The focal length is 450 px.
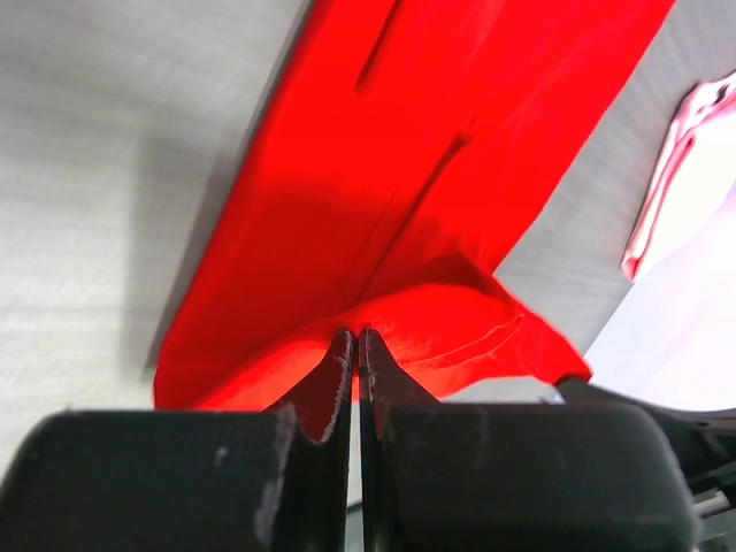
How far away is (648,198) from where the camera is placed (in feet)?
1.67

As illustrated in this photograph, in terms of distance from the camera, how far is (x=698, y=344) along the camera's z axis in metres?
0.66

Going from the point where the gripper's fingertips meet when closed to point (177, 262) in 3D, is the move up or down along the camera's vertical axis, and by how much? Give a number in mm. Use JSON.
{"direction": "up", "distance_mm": 25}

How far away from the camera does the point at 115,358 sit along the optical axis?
0.20 m

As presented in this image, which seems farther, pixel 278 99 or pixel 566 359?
pixel 566 359

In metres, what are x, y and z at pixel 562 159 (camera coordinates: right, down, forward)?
(0.149, -0.092, 0.346)

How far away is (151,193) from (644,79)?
39.1 centimetres

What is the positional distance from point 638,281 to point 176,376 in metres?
0.73

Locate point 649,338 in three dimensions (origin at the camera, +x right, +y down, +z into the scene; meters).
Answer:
(0.440, 0.094, 0.702)

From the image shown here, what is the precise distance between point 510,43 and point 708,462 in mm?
264

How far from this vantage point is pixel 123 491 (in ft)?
0.10

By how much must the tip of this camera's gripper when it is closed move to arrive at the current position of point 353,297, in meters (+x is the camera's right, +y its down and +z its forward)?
(-0.006, -0.007, 0.122)

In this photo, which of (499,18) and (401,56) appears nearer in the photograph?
(401,56)

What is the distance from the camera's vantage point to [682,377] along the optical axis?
670 mm

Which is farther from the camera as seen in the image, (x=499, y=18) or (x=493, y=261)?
(x=493, y=261)

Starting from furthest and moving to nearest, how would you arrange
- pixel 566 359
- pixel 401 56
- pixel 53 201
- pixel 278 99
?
pixel 566 359 > pixel 401 56 > pixel 278 99 > pixel 53 201

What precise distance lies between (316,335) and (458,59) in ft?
0.51

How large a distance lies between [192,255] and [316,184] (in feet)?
0.21

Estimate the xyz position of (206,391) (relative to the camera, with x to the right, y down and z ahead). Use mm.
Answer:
(-80, 56, 222)

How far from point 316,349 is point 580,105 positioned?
10.39 inches

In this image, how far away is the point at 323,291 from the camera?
0.26 meters

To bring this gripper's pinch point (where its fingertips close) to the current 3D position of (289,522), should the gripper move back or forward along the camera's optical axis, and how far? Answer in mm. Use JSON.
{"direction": "back", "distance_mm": 114}

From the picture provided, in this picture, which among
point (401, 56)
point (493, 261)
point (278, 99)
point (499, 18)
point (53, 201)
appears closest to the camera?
point (53, 201)

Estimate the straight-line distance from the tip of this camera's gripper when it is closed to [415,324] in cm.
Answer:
7.9

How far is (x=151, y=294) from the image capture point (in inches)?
7.77

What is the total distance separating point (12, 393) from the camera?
182mm

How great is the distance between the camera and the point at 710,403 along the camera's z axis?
64.5 centimetres
